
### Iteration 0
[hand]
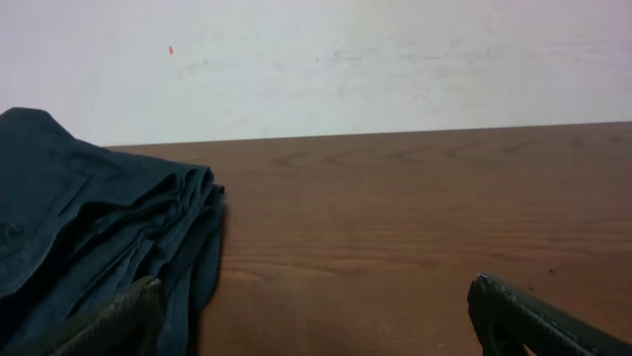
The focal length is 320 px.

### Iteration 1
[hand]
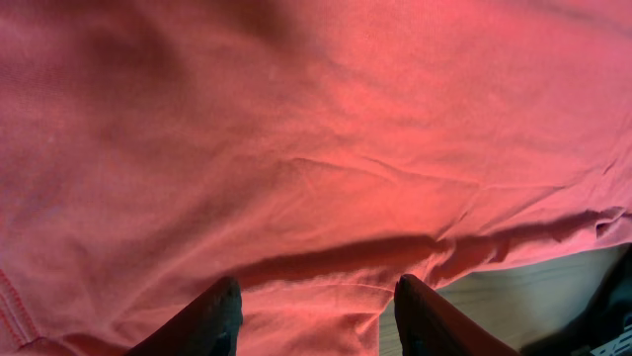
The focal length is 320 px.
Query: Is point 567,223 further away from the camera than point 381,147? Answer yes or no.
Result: Yes.
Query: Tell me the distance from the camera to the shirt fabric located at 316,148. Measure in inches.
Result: Looks like 7.2 inches.
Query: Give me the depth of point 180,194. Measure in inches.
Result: That's 6.2 inches.
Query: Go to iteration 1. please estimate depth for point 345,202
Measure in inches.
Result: Close to 8.0 inches.
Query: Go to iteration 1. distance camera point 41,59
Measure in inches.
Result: Close to 4.7 inches.
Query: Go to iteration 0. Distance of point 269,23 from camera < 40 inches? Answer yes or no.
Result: Yes.
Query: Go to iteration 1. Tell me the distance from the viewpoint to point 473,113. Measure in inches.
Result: The camera is 9.0 inches from point 473,113.
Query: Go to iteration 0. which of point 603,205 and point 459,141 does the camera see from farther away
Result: Point 459,141 is deeper.
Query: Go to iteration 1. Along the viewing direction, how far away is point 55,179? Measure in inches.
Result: Roughly 5.3 inches from the viewpoint.
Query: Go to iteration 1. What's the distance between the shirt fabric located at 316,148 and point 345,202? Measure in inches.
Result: Straight line: 1.7 inches.
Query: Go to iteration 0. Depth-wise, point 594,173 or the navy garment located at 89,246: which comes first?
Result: That would be the navy garment located at 89,246.
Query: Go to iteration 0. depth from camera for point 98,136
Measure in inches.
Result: I'd say 22.9 inches.
